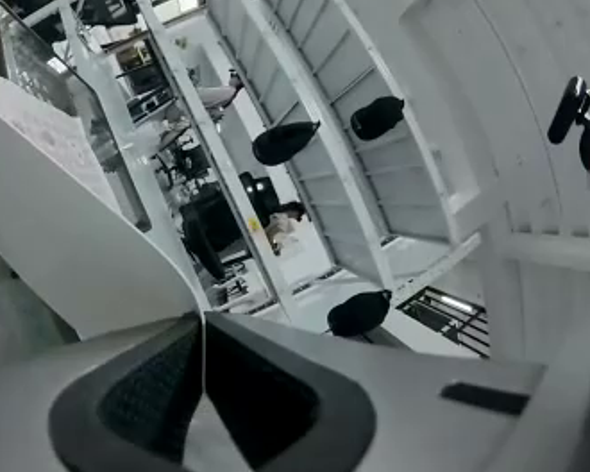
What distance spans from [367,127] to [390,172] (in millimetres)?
504

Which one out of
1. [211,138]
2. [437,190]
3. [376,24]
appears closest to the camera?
[211,138]

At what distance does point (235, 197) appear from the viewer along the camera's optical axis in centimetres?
96.8

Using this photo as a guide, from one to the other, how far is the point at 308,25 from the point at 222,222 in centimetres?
134.6

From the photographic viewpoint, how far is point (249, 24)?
1006mm

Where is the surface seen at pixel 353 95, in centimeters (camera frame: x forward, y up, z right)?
(135.8, 71.4, 34.4)

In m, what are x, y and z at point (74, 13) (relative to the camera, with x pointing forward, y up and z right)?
(0.642, 0.974, -0.902)

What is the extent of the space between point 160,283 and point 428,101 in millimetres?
2237

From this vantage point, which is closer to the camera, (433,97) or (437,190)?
(437,190)

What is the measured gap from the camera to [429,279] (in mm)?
1297

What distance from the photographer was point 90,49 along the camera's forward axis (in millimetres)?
740

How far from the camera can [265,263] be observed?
104.7 centimetres

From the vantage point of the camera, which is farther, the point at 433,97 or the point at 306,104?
the point at 433,97

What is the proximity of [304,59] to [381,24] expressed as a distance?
769mm

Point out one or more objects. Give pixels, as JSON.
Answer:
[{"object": "cloth", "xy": [40, 206]}]

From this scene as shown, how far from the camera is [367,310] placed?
114.2cm

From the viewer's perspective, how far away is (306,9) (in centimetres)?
118.1

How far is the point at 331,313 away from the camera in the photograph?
1.234 meters
